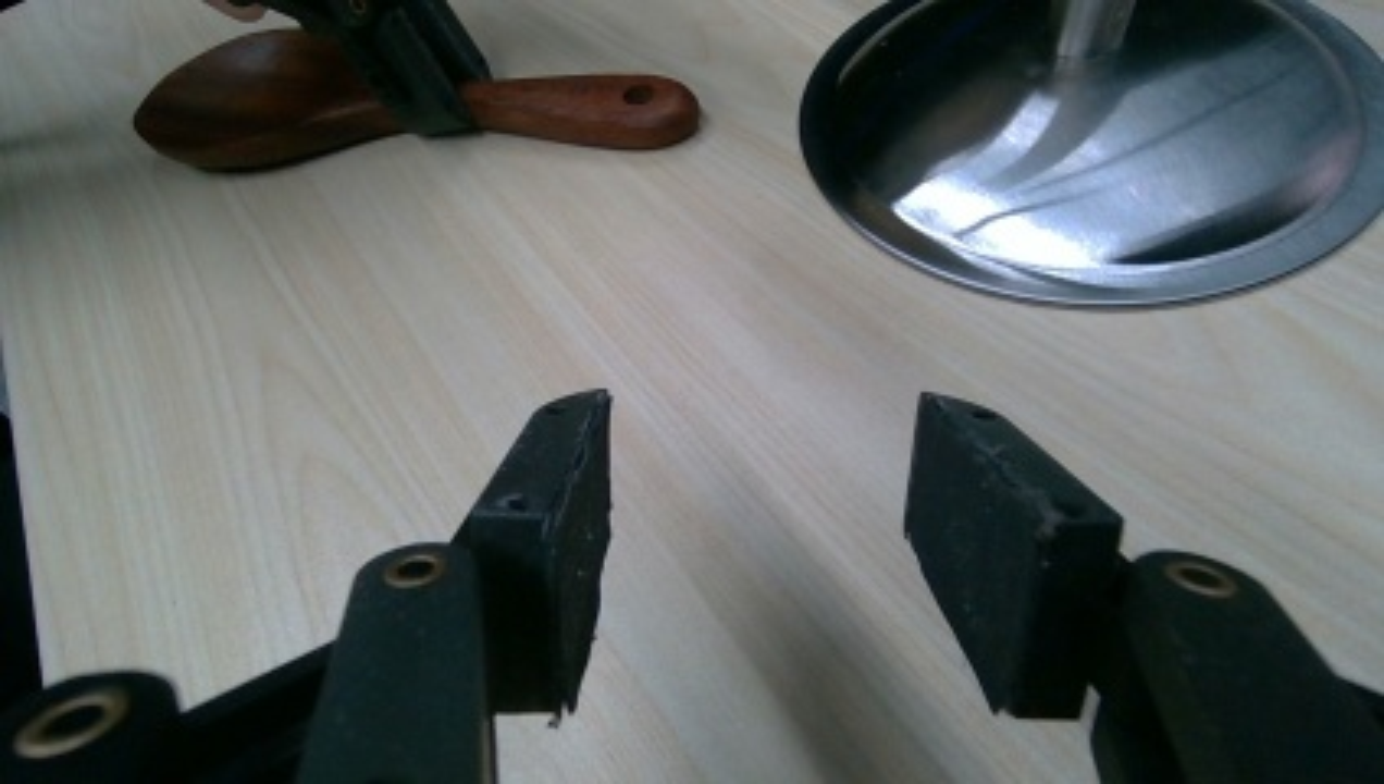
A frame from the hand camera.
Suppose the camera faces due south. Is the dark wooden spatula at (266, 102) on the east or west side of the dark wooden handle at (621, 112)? east
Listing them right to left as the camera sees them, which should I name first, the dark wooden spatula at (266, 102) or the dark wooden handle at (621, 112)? the dark wooden handle
